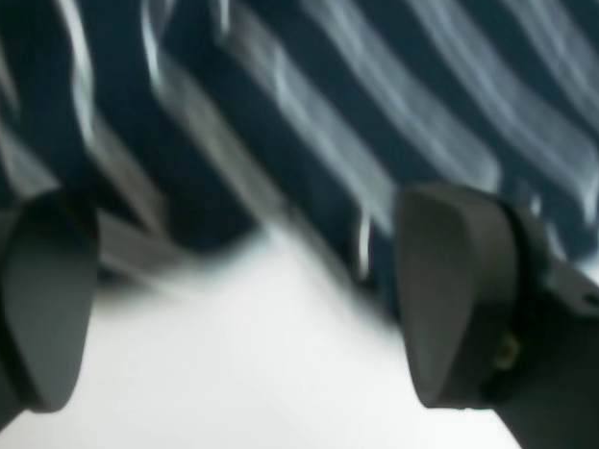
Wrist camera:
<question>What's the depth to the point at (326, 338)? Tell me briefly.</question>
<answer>The camera is 176 mm from the point at (326, 338).</answer>
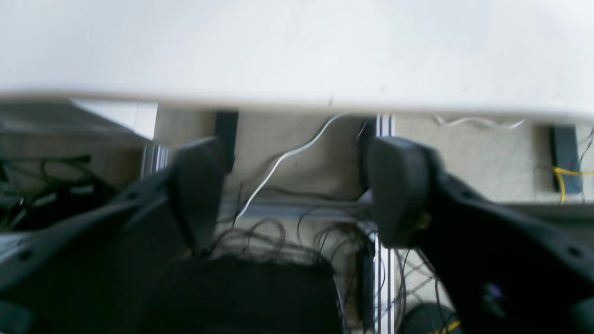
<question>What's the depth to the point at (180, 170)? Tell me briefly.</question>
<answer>The camera is 84 mm from the point at (180, 170).</answer>
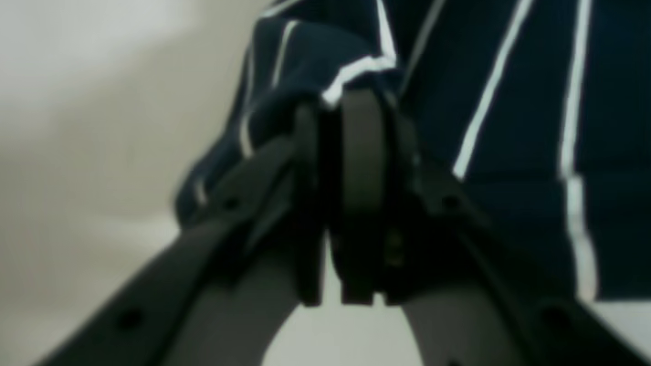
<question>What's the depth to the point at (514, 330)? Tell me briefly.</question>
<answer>The camera is 62 mm from the point at (514, 330).</answer>
